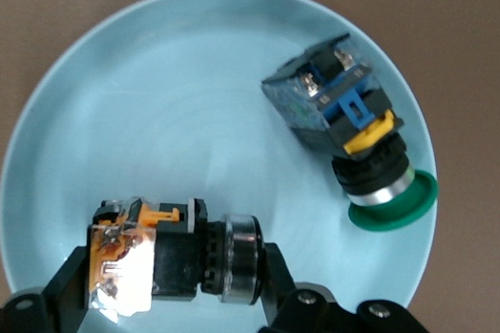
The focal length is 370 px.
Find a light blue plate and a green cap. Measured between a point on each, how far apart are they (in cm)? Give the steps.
Light blue plate: pixel (152, 110), depth ~ 16.4 cm
Green cap: pixel (404, 210), depth ~ 15.0 cm
Offset across the image ~ 11.2 cm
Depth offset = 16.4 - 15.0 = 1.4 cm
Straight-line distance = sqrt(offset across the image**2 + depth offset**2) = sqrt(11.2**2 + 1.4**2) = 11.3 cm
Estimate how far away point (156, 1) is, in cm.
14.2
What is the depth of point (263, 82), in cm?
16.4
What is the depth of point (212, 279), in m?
0.136
